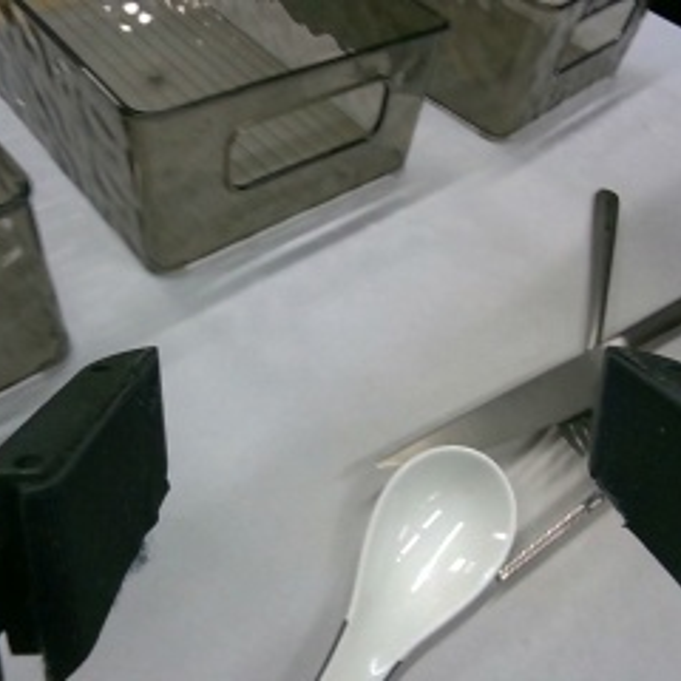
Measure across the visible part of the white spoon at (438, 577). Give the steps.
Physical span ≈ 4.0 cm
Opposite edges: (361, 552), (482, 592)
Apparent span = √((482 - 361)² + (592 - 552)²) = 127 px
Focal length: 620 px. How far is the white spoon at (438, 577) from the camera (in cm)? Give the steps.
Distance from the camera = focal length · physical span / apparent span = 620 · 4.0 / 127 = 19.5 cm
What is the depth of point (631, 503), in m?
0.090
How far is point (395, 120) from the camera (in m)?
0.286
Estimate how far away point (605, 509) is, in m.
0.221
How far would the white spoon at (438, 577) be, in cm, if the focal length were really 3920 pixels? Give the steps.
Distance from the camera = focal length · physical span / apparent span = 3920 · 4.0 / 127 = 123.5 cm
